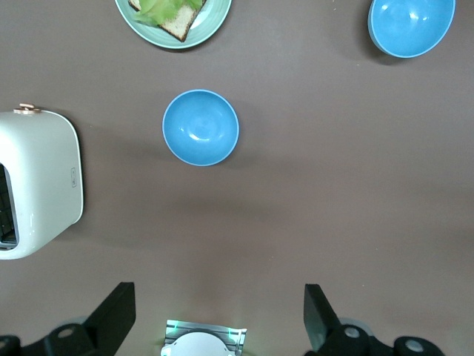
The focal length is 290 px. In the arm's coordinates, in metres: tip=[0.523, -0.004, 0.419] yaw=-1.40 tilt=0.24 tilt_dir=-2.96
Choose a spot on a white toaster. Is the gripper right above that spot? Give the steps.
White toaster: pixel (37, 182)
Spot straight below the gripper: (232, 149)
Offset right in the image: about -0.302 m
Offset up in the image: about -0.025 m
Image right, in the arm's axes = (cos(yaw), sin(yaw)) = (cos(-1.40), sin(-1.40)) = (0.170, -0.985)
Image up, in the arm's axes = (-sin(yaw), cos(yaw)) = (0.985, 0.170)
Move = offset right * image right + offset up * image up = -0.302 * (0.170, -0.985) + (-0.025) * (0.985, 0.170) = (-0.076, 0.293) m
Goal = tip + move = (0.523, -0.004) + (-0.076, 0.293) = (0.447, 0.289) m
Distance to move = sqrt((-0.076)^2 + 0.293^2) = 0.303 m
Lined up (within 0.02 m)? 0.303 >= 0.02, so no
